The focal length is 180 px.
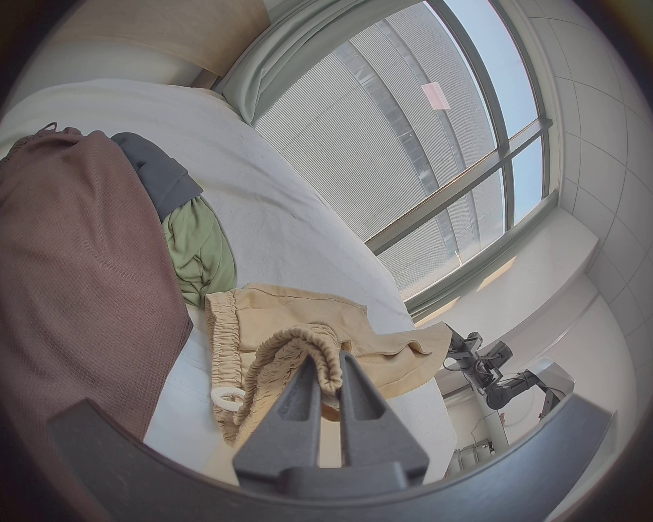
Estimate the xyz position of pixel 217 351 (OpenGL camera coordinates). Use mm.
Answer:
(-106, -88, -144)

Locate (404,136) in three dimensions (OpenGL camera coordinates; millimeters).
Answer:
(543, 870, -999)

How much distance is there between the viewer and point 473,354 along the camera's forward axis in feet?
1.090

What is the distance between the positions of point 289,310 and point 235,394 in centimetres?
15.1

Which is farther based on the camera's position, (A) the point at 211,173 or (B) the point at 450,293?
(B) the point at 450,293

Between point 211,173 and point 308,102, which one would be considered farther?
point 308,102

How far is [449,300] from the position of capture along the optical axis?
1793 millimetres

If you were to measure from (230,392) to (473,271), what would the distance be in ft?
7.749

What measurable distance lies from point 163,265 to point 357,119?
1237mm

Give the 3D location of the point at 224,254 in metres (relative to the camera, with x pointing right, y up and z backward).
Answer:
(-0.129, 0.009, -0.205)

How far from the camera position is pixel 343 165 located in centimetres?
110.4

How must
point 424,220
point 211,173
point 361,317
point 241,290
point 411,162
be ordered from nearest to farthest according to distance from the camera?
point 241,290 < point 211,173 < point 361,317 < point 411,162 < point 424,220

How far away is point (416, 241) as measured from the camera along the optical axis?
152.9 centimetres

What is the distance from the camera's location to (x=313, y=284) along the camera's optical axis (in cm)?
39.7

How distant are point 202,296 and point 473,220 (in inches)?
83.95

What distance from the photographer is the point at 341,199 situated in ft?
4.164

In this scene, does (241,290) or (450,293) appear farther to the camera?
(450,293)

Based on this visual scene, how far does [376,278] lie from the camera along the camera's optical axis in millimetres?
999

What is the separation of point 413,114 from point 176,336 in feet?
4.933

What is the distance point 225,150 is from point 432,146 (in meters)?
1.381

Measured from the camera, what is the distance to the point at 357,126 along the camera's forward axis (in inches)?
36.98

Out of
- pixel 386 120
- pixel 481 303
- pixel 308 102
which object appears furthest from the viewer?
pixel 481 303

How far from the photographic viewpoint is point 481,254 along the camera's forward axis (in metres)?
1.632
